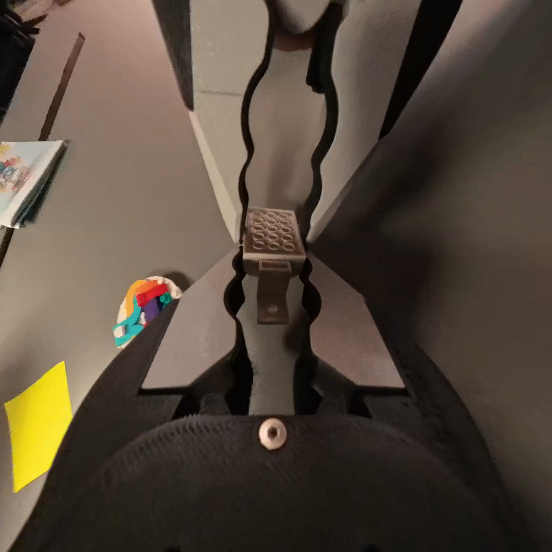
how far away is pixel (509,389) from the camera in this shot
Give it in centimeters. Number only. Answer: 11
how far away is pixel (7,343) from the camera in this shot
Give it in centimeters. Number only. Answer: 25
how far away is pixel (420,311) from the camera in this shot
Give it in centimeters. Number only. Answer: 12
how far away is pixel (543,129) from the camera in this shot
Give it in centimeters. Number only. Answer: 12
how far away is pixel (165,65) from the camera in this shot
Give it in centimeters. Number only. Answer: 27
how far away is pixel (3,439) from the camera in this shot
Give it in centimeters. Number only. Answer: 22
